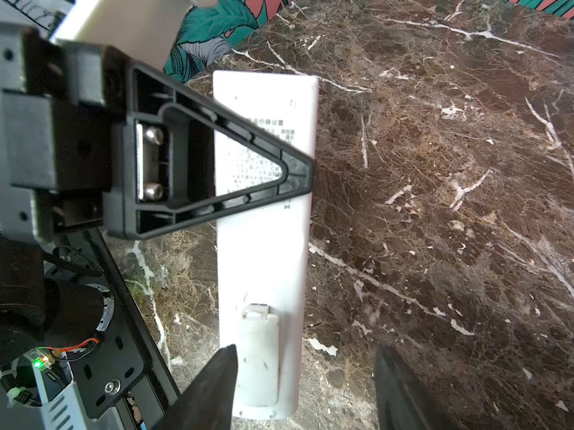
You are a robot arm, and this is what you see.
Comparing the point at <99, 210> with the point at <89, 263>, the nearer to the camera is the point at <99, 210>.
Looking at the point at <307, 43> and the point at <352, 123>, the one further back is the point at <307, 43>.
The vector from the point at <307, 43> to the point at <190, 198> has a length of 444 millimeters.
